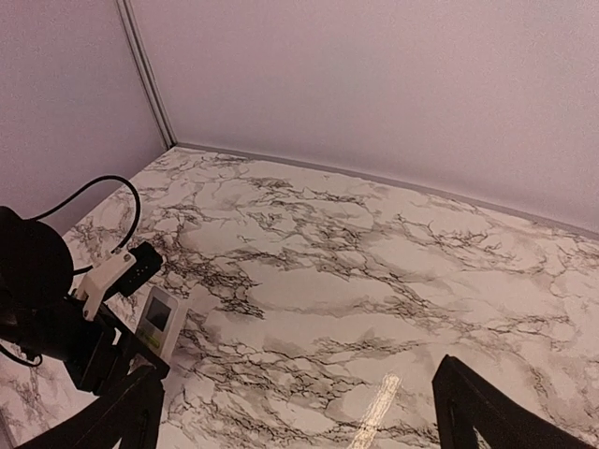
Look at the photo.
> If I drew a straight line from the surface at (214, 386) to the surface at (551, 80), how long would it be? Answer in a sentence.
The straight-line distance between the surface at (214, 386) and the surface at (551, 80) is 599 mm.
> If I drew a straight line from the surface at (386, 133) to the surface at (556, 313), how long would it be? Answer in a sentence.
The straight-line distance between the surface at (386, 133) and the surface at (556, 313) is 401 mm.
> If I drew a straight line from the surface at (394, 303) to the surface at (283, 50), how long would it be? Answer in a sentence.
The straight-line distance between the surface at (394, 303) and the surface at (283, 50) is 472 mm.
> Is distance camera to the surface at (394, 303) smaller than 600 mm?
yes
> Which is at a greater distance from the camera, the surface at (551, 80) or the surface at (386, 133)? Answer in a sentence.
Between the surface at (551, 80) and the surface at (386, 133), the one lying at greater depth is the surface at (386, 133).
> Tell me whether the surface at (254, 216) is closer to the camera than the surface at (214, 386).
no
